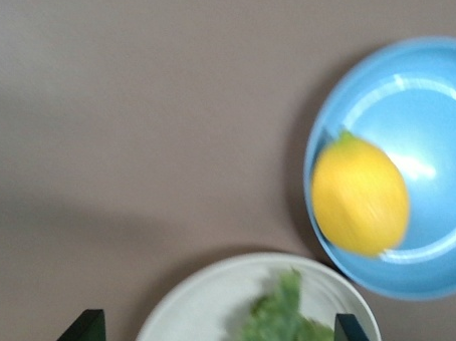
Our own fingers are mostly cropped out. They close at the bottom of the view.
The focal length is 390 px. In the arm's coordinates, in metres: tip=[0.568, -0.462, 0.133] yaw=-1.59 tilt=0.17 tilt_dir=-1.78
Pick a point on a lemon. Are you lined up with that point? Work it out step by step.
Lemon: pixel (359, 191)
Spot straight below the gripper: (202, 245)
Offset right in the image ~ 0.093 m
Offset up in the image ~ 0.048 m
Image right, in the arm's axes = (cos(yaw), sin(yaw)) = (cos(-1.59), sin(-1.59)) = (-0.019, -1.000)
Image up, in the arm's axes = (-sin(yaw), cos(yaw)) = (1.000, -0.019)
Move = offset right * image right + offset up * image up = 0.093 * (-0.019, -1.000) + 0.048 * (1.000, -0.019) = (0.046, -0.094) m
New position = tip + move = (0.568, -0.462) + (0.046, -0.094) = (0.614, -0.556) m
Length of the move = sqrt(0.046**2 + (-0.094)**2) = 0.105 m
Lined up (within 0.02 m)? 0.105 >= 0.02, so no
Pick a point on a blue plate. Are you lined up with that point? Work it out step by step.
Blue plate: pixel (437, 100)
Spot straight below the gripper: (202, 245)
Offset right in the image ~ 0.183 m
Offset up in the image ~ 0.109 m
Image right, in the arm's axes = (cos(yaw), sin(yaw)) = (cos(-1.59), sin(-1.59)) = (-0.019, -1.000)
Image up, in the arm's axes = (-sin(yaw), cos(yaw)) = (1.000, -0.019)
Move = offset right * image right + offset up * image up = 0.183 * (-0.019, -1.000) + 0.109 * (1.000, -0.019) = (0.106, -0.185) m
New position = tip + move = (0.568, -0.462) + (0.106, -0.185) = (0.674, -0.647) m
Length of the move = sqrt(0.106**2 + (-0.185)**2) = 0.213 m
Lined up (within 0.02 m)? 0.213 >= 0.02, so no
